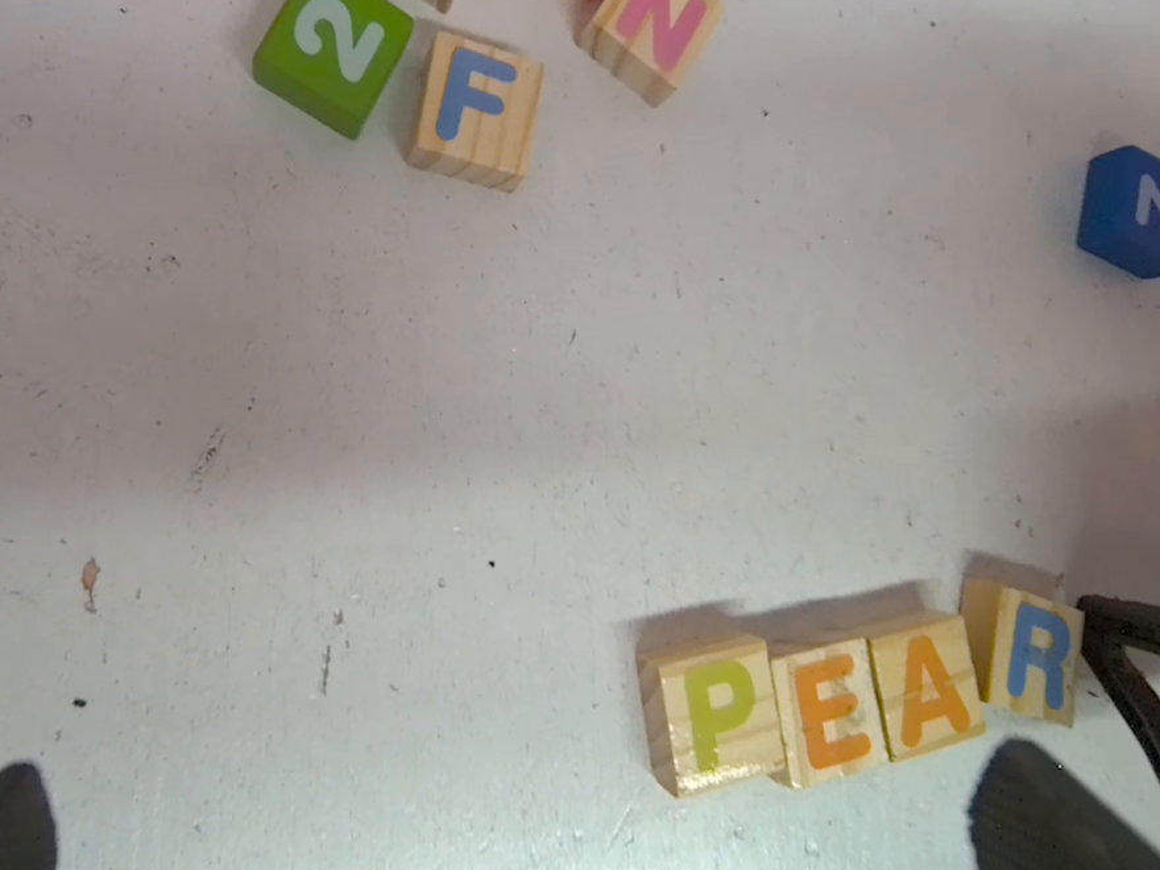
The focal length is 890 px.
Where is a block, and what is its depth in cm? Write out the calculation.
Location: (330, 50)
Edge pixels: (278, 15), (388, 80)
Apparent size = √((388 − 278)² + (80 − 15)²) = 128 px
Actual size ≈ 3.0 cm
Distance from the camera = focal length × actual size / apparent size = 890 × 3.0 / 128 = 20.9 cm
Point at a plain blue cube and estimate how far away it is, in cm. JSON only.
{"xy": [1138, 199], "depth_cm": 27.6}
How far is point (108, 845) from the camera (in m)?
0.193
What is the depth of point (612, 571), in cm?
23.1
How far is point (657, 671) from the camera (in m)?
0.217
